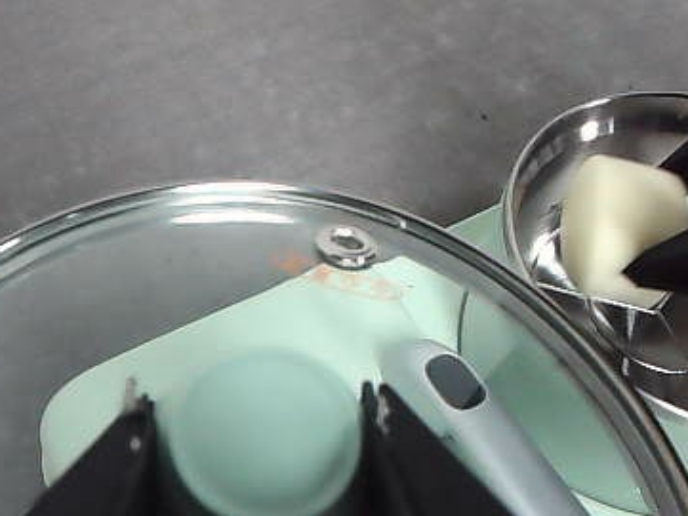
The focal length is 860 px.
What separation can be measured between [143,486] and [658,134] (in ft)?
1.08

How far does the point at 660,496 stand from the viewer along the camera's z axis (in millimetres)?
168

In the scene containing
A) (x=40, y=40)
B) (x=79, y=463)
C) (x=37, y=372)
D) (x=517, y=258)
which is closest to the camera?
(x=79, y=463)

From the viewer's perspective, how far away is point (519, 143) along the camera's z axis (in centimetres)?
54.8

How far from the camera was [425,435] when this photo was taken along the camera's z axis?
106mm

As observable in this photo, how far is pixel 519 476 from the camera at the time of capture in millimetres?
187

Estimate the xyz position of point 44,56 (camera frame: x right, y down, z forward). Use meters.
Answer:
(-0.197, -0.133, 0.551)

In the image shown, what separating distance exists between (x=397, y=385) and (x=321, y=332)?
20 mm

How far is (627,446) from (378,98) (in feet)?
1.34

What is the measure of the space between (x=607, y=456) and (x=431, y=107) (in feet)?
1.32

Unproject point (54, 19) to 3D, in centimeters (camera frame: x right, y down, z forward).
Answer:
(-19.7, -16.3, 56.9)

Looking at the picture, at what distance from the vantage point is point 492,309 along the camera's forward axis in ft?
0.62

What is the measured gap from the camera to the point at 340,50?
578mm

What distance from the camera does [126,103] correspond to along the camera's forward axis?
53.5 centimetres

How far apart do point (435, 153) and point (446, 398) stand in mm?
361

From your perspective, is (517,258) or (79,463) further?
(517,258)

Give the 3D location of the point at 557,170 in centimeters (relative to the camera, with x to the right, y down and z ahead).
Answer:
(8.8, -3.7, 36.9)

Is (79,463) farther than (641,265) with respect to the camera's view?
No

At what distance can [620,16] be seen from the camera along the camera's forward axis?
619mm

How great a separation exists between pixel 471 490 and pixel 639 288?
0.736 ft

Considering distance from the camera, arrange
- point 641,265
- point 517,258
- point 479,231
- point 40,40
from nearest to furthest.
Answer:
point 641,265
point 517,258
point 479,231
point 40,40

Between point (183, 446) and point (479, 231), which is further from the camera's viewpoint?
point (479, 231)

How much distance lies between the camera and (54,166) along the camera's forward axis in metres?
0.50
